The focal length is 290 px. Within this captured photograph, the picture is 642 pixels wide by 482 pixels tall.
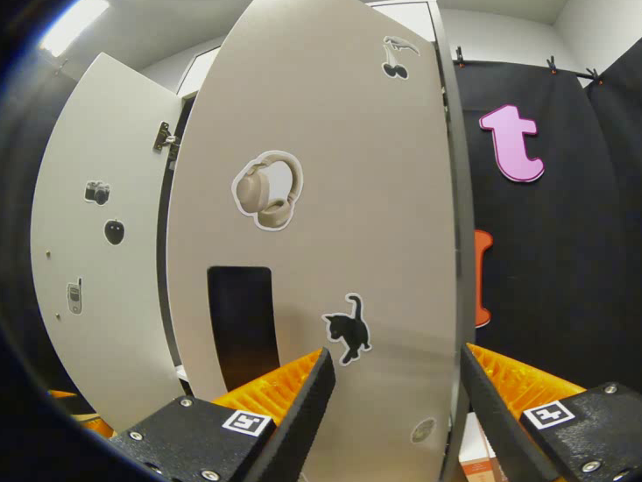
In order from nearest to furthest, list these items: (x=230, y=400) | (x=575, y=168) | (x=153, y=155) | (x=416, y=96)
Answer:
(x=230, y=400)
(x=416, y=96)
(x=153, y=155)
(x=575, y=168)

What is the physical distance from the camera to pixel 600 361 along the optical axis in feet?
1.446

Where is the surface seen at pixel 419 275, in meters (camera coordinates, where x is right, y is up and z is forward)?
(0.094, -0.040, 0.258)

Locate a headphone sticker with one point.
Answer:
[269, 188]

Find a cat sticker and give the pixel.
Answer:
(348, 329)

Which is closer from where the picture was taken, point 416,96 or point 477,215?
point 416,96

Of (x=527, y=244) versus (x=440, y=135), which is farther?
(x=527, y=244)

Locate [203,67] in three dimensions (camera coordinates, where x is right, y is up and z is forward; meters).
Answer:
(-0.296, 0.415, 0.473)

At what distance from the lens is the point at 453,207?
28.5cm

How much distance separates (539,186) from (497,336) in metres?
0.508

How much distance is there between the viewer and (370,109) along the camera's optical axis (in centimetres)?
24.2

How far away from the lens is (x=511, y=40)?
954mm

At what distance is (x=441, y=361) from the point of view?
264 mm

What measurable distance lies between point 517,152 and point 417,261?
2.217 ft

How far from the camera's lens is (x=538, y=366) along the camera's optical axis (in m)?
0.545

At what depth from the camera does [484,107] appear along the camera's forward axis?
2.224 ft

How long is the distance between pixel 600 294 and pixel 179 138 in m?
1.156

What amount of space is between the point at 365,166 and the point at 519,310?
67.3 centimetres

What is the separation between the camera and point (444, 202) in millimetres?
277
